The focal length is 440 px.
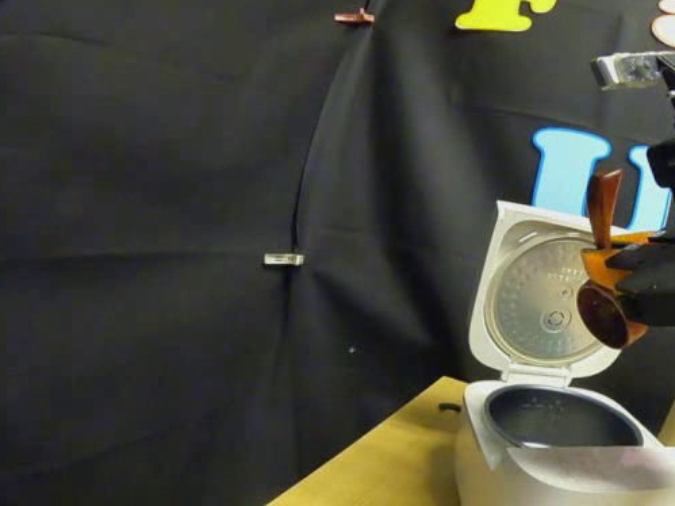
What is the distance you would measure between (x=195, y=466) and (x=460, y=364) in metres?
0.671

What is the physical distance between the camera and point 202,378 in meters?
0.863

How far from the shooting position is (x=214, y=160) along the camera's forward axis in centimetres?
82.8

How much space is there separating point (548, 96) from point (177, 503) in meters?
1.312

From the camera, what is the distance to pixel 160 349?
0.780 m

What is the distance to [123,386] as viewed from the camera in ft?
2.339

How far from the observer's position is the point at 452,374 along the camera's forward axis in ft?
3.012

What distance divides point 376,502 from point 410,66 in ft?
3.356

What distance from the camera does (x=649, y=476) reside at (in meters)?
0.244

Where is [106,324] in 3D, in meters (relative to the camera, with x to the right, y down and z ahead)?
(-0.419, 0.107, 0.686)

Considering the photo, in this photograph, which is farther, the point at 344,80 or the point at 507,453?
the point at 344,80

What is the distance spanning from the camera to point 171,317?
0.799 metres

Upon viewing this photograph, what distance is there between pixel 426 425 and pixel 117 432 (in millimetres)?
597

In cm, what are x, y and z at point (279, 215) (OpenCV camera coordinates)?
(-13.6, -10.0, 99.3)

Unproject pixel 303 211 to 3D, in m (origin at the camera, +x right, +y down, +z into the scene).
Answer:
(-0.083, -0.113, 1.033)

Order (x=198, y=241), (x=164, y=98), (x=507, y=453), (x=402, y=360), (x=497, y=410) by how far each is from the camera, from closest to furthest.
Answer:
1. (x=507, y=453)
2. (x=497, y=410)
3. (x=164, y=98)
4. (x=198, y=241)
5. (x=402, y=360)

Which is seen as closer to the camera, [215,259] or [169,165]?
[169,165]

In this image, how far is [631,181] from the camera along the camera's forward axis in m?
0.743

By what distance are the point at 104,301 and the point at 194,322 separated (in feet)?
0.701

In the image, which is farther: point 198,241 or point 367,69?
point 367,69

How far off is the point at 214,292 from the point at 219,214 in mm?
179

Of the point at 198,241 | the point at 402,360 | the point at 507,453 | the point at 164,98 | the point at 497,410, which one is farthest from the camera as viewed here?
the point at 402,360

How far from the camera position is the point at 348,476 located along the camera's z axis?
1.693 ft
